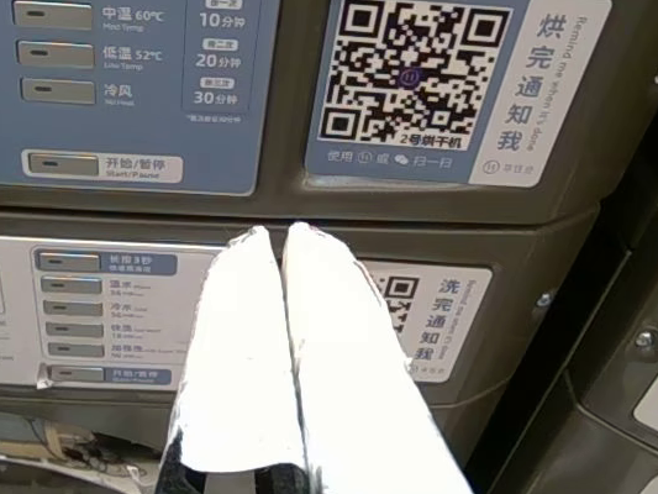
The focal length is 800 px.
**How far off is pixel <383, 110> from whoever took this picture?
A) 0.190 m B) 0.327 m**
B)

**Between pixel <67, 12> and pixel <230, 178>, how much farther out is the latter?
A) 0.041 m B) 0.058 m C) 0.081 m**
B)

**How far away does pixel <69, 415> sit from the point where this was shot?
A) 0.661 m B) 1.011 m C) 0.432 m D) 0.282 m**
C)

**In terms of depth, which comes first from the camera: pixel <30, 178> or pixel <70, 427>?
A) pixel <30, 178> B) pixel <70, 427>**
A)

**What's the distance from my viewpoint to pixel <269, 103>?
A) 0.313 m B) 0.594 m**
A)

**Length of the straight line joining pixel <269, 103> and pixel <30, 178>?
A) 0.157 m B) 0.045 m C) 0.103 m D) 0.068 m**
C)

